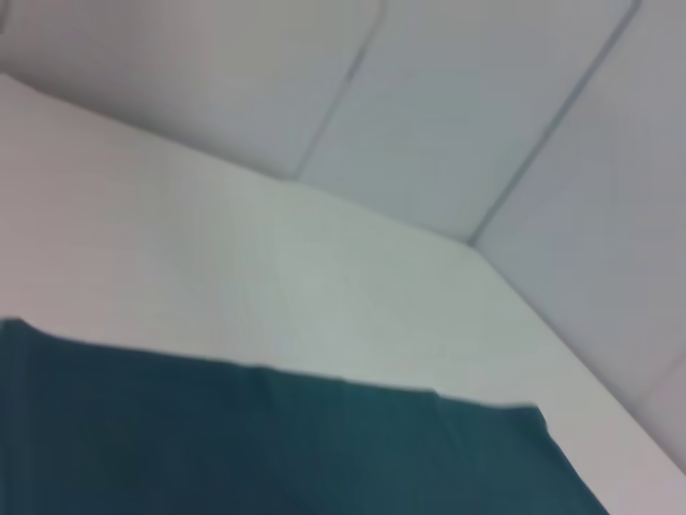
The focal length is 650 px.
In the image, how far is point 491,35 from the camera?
921 mm

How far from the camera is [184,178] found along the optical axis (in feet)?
2.405

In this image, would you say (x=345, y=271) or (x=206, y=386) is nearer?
(x=206, y=386)

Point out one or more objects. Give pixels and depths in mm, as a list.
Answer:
- teal fabric [269, 452]: 436 mm

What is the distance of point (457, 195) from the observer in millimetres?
1068

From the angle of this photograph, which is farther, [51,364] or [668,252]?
[668,252]

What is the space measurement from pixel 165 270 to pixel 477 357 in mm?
381

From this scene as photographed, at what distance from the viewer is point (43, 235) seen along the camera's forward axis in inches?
19.92

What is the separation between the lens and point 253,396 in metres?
0.475

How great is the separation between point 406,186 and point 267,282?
44.2 cm

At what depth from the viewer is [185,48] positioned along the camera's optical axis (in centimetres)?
77.4

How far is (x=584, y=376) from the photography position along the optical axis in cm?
90.0

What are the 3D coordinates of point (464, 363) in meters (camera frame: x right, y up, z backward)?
(0.142, -0.112, -0.724)

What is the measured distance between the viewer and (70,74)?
29.24 inches

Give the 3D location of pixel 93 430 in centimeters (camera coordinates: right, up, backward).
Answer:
(-13.7, -9.6, -37.4)

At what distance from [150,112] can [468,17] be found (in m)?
0.441

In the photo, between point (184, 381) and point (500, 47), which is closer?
point (184, 381)

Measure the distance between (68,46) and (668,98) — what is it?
781 mm
